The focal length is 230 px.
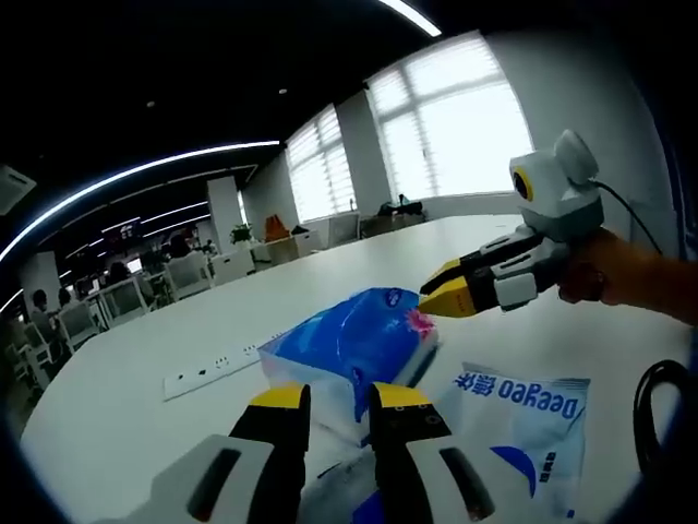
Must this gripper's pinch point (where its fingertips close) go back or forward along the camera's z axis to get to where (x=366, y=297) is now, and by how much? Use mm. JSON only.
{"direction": "forward", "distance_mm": 67}

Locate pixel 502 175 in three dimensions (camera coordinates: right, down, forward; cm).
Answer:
(147.6, -94.3, 161.6)

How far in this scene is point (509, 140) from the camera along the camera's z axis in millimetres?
1406

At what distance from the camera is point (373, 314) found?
0.182 m

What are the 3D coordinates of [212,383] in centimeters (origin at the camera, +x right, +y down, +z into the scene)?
(-15.1, 12.3, 21.1)

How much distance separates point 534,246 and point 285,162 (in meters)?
5.010

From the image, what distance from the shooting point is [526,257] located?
0.139 metres

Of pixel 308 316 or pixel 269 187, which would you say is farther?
pixel 269 187

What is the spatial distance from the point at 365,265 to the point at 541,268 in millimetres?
497

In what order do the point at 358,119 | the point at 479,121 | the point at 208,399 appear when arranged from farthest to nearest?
the point at 358,119 → the point at 479,121 → the point at 208,399

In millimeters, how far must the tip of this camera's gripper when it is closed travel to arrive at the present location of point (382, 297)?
86

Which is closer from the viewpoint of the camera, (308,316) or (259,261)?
(308,316)

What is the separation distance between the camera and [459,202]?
6.720ft

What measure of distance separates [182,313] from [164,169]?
4.326 meters

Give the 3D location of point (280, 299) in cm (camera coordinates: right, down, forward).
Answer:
(-13.4, 4.9, 47.3)

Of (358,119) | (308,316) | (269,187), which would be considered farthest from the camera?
(269,187)

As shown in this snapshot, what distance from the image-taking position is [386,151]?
2584 mm

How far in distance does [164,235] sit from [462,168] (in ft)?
19.074

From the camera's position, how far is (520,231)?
0.168m

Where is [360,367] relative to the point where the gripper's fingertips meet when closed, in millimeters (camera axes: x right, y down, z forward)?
(13, 10, 20)

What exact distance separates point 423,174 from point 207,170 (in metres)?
4.452

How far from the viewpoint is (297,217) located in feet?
14.768

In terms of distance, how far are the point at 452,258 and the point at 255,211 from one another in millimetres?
5367

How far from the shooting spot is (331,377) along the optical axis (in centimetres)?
13.9

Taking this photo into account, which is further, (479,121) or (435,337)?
(479,121)

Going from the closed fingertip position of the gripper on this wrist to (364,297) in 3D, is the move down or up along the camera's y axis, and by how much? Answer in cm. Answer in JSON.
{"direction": "up", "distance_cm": 3.3}

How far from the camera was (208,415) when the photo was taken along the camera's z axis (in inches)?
6.33
